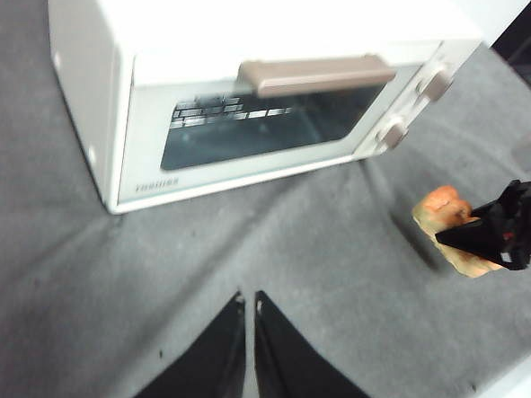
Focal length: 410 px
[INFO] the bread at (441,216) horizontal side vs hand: Right.
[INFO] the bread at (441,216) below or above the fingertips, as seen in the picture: Above.
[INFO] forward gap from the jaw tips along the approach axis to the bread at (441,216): 31.9 centimeters.
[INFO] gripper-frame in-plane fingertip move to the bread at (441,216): 21.8 centimeters to the right / 10.2 centimeters down.
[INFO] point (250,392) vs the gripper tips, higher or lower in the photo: Lower.
